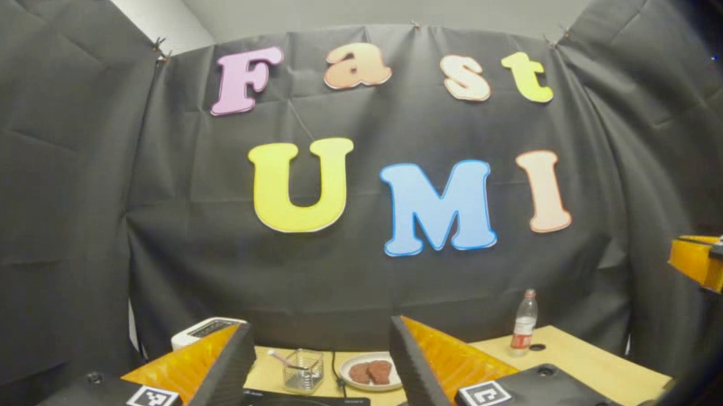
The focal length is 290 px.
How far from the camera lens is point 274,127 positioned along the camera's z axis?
96.2 cm

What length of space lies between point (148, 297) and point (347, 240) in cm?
78.7

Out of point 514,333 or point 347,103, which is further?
point 347,103

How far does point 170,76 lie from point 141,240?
34.64 inches

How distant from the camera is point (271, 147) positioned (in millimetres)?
936

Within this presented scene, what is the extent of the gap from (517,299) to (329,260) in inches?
26.15

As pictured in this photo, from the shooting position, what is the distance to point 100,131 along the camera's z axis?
693 millimetres

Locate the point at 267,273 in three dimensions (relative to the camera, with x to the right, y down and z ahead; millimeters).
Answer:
(-296, 259, 863)

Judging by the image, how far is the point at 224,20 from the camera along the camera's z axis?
2.052m

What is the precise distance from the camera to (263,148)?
933 millimetres

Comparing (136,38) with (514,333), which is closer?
(514,333)

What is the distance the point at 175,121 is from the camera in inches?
37.73

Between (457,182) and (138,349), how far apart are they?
137.2cm

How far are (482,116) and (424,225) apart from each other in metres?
0.523

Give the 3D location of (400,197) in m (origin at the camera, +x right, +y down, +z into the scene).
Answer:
(0.127, -0.019, 0.920)

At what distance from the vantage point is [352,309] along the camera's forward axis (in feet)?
2.794

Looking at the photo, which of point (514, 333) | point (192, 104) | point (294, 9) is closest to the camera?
point (514, 333)

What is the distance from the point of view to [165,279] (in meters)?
0.833

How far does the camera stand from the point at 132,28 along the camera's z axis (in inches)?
30.40

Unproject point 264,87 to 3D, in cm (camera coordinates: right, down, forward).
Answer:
(-36.5, -51.7, 99.8)

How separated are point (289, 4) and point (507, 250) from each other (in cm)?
274.0

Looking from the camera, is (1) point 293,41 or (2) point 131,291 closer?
(2) point 131,291

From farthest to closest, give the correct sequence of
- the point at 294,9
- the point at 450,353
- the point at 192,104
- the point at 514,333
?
1. the point at 294,9
2. the point at 192,104
3. the point at 514,333
4. the point at 450,353
